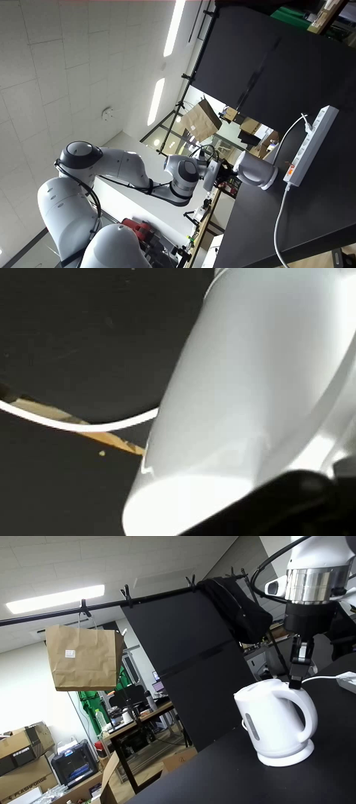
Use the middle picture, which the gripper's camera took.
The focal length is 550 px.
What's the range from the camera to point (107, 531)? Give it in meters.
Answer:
0.811 m
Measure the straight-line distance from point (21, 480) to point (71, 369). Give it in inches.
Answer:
14.8 in
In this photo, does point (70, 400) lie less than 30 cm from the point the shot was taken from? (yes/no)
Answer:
no
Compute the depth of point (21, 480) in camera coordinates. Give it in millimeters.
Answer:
826 mm
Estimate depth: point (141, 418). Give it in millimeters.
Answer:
522 mm
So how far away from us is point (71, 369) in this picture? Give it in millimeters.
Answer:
497 mm
